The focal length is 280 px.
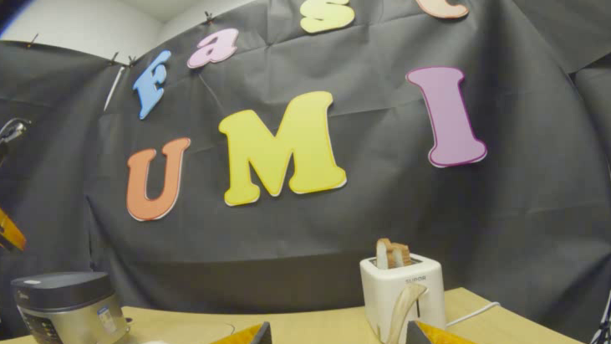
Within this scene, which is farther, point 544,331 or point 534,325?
point 534,325

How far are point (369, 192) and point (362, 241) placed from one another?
13.3 centimetres

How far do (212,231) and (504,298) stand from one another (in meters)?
0.83

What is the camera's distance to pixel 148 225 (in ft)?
2.74

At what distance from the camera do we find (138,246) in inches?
32.63

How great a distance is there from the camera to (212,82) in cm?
93.4

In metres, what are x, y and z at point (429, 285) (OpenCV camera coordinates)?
(0.198, 0.199, 0.372)

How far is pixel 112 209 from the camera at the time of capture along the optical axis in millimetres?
917

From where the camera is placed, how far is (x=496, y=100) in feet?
1.96

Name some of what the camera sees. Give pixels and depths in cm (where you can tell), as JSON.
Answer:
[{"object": "white toaster", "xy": [383, 293], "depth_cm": 38.6}, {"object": "rice cooker", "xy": [68, 314]}]

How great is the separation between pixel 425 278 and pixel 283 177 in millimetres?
461

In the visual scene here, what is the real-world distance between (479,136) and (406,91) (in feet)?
0.75

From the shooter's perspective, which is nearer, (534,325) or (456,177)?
(534,325)

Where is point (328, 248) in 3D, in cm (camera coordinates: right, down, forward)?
(5.7, 20.7, 64.3)

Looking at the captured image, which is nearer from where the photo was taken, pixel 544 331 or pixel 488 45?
pixel 544 331

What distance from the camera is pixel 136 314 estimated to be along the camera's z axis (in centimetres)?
67.2

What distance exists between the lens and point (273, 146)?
0.76 m

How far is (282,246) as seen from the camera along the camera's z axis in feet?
2.21
